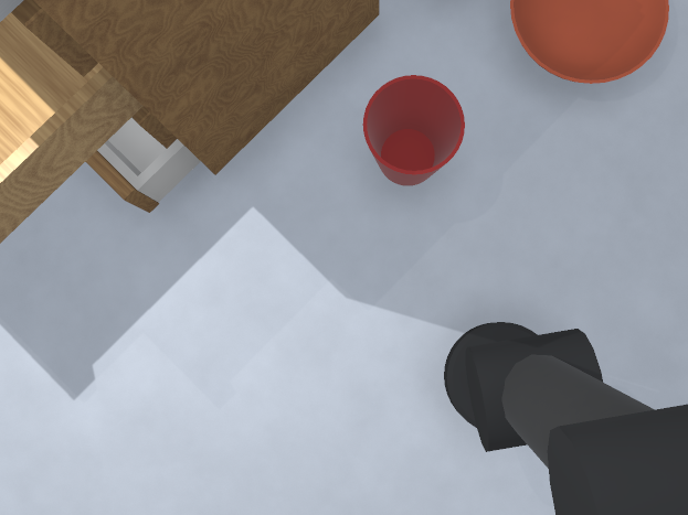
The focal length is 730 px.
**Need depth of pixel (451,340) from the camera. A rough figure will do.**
64 centimetres

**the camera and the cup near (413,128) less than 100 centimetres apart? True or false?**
true

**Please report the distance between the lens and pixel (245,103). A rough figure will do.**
59 centimetres

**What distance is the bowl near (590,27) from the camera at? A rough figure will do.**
66 centimetres

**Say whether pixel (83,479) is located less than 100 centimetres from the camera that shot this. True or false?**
true

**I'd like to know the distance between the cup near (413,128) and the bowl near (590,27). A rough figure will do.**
19 centimetres

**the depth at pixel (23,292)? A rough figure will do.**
66 centimetres

